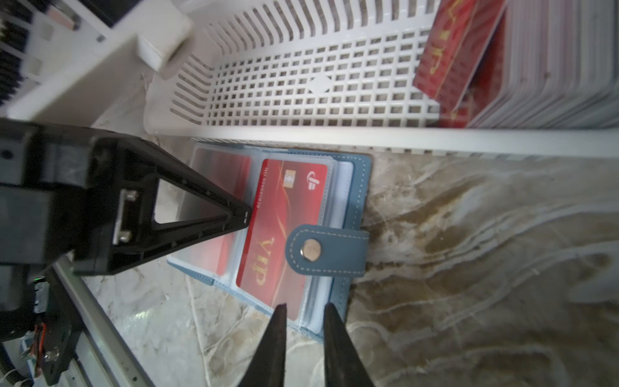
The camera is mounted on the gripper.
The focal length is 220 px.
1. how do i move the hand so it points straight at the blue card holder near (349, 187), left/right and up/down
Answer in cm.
2.8 cm to the right / 3.2 cm up
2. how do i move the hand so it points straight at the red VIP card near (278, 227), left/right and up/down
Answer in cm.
1.6 cm to the left / 0.5 cm up
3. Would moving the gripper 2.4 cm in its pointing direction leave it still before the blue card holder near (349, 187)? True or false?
true
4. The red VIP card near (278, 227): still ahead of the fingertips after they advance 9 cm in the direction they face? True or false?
false
